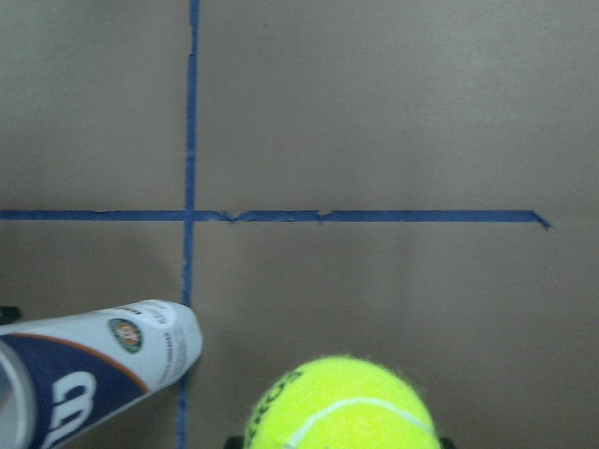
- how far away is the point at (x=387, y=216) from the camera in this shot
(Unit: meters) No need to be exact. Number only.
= 0.38
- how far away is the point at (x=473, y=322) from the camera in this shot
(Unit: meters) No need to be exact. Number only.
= 0.36
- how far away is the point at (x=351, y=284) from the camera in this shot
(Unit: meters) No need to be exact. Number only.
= 0.38
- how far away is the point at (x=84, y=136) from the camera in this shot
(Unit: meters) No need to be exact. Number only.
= 0.44
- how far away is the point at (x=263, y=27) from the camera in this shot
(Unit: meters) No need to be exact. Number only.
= 0.41
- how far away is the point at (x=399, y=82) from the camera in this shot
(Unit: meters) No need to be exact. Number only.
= 0.38
